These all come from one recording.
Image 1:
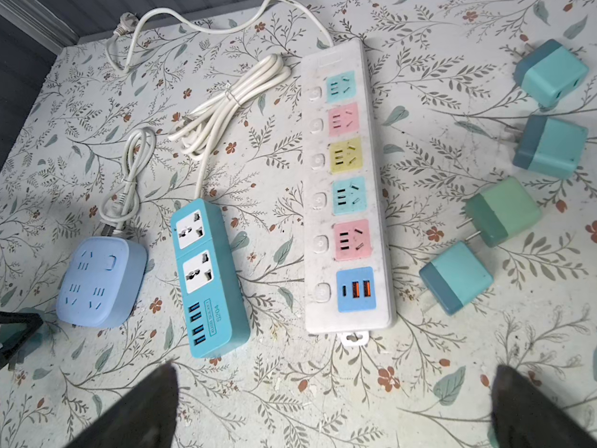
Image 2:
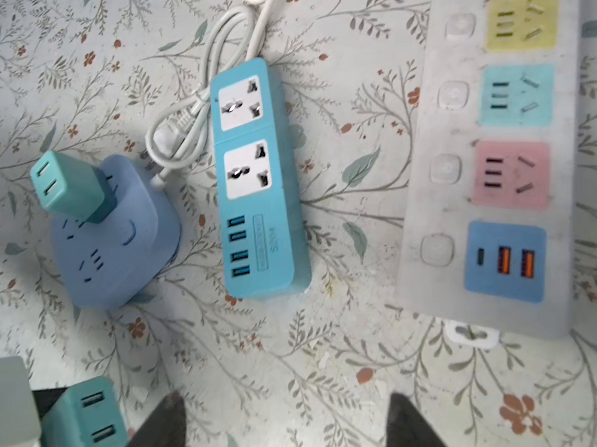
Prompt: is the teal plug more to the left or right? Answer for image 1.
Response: right

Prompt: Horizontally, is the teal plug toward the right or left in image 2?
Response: left

